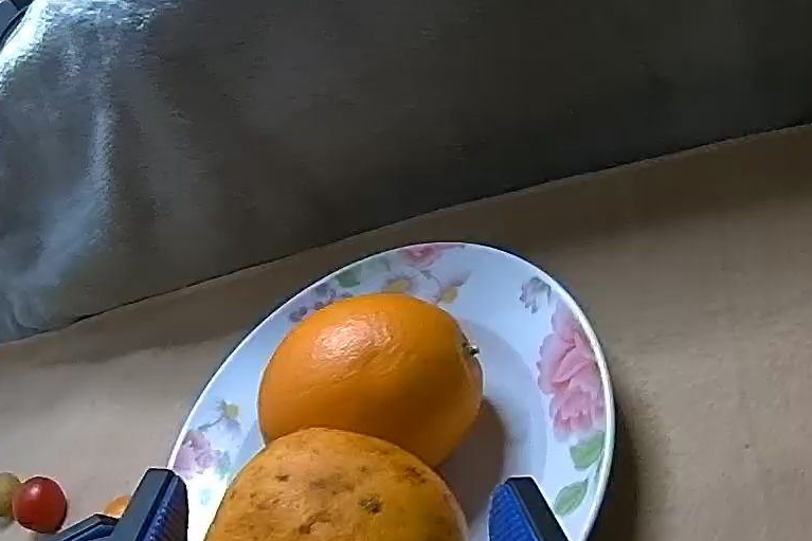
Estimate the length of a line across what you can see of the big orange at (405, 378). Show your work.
Real span ≈ 6.8 cm
Edge pixels: (271, 357), (481, 390)
Span in pixels = sqrt((481 - 271)^2 + (390 - 357)^2) = 213 px
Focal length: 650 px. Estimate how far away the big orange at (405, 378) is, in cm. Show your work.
Depth = focal length * real span / span in pixels = 650 * 6.8 / 213 = 20.8 cm
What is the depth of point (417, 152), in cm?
26.3
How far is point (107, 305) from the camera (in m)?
0.40
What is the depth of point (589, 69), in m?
0.21
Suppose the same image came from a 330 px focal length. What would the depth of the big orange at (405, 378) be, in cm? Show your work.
Depth = focal length * real span / span in pixels = 330 * 6.8 / 213 = 10.5 cm
